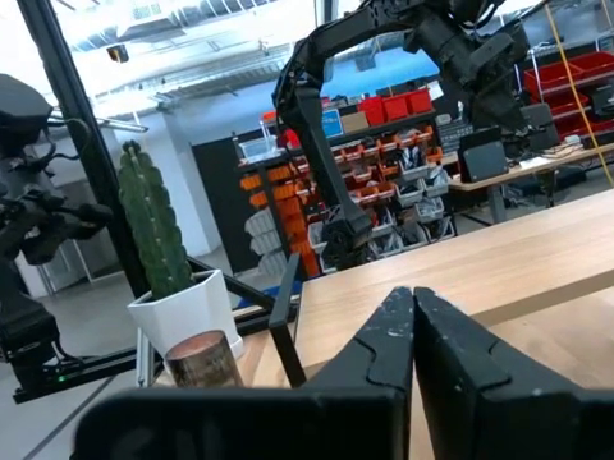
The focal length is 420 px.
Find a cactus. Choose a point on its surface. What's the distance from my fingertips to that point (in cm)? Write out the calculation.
Where the fingertips would meet: pixel (408, 303), depth ≈ 10.9 cm
Cactus: pixel (142, 193), depth ≈ 61.0 cm
Forward = object depth − fingertip depth = 61.0 − 10.9 = 50.1 cm
Right of the fingertips ≈ -34.4 cm
Down from the fingertips ≈ -7.6 cm
Straight-line distance = √(forward² + right² + down²) = √(50.1² + (-34.4)² + (-7.6)²) = 61.2 cm
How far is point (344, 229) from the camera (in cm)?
74.2
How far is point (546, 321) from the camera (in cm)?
51.8
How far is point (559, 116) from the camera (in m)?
4.068
